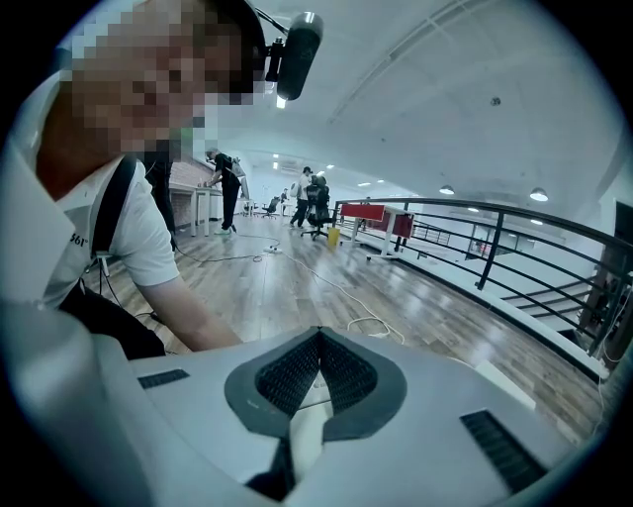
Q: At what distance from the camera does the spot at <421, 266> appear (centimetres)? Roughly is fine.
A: approx. 178 centimetres
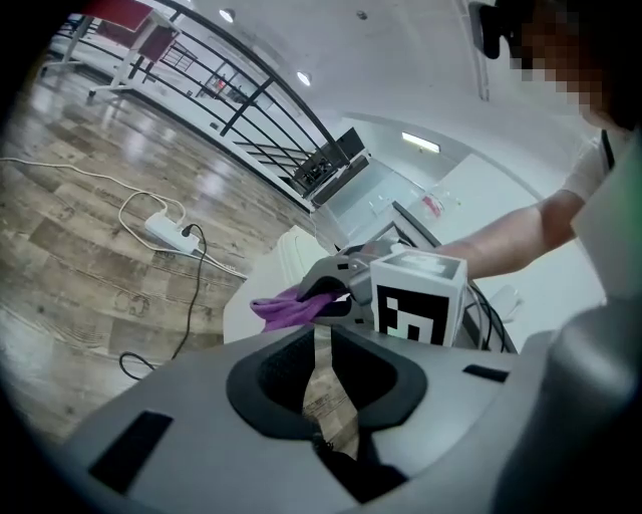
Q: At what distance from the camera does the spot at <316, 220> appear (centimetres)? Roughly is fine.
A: approx. 251 centimetres
